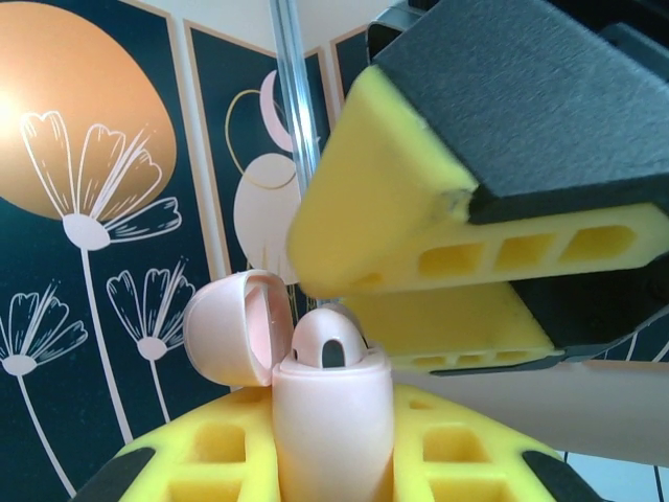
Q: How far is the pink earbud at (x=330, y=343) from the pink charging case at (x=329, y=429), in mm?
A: Roughly 13 mm in a straight line.
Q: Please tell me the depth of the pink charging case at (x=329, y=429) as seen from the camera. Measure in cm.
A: The depth is 6.0 cm.
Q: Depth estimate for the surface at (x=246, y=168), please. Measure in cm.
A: It's about 72.7 cm away.
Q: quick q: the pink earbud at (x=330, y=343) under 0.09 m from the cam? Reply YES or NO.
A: YES
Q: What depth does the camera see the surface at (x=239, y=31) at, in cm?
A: 75.1 cm.
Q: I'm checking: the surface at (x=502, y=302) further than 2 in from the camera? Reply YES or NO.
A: YES
